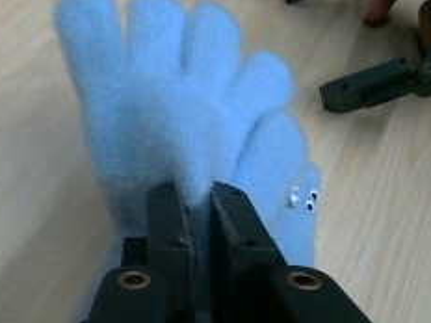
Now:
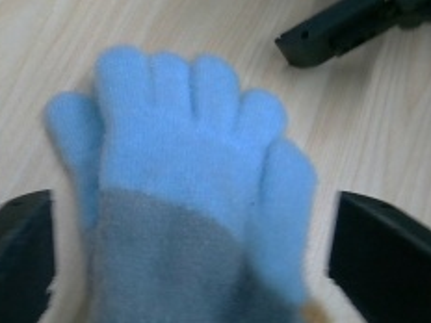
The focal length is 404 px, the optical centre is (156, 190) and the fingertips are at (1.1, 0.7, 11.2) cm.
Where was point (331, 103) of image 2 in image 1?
[353, 144]
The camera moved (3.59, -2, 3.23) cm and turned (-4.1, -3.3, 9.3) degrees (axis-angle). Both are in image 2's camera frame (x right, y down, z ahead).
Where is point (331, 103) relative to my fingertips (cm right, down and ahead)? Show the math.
Same point in image 1: (353, 144)
Lens distortion: small
Without the rotation = (353, 144) rotated by (4.1, 3.3, -9.3) degrees = (373, 78)
Parallax in x = 373 - 331 = 42 px
Pixels from centre = 373 - 156 = 217 px
Depth = (focal length * move right - pixels from centre * move ahead) / parallax = (404 * 3.59 - 217 * 3.23) / 42 = (1450.36 - 700.91) / 42 = 749.45 / 42 = 17.8 cm
Right of the camera = (x - centre x) * depth / focal length = (331 - 156) * 17.8 / 404 = 7.7 cm
Down from the camera = (y - centre y) * depth / focal length = (103 - 190) * 17.8 / 404 = -3.8 cm
Offset = (right, down, depth) - fingertips = (7.7, -3.8, 17.8) - (1.1, 0.7, 11.2) = (6.6, -4.5, 6.6) cm
Would closing now pinch that exact spot? no
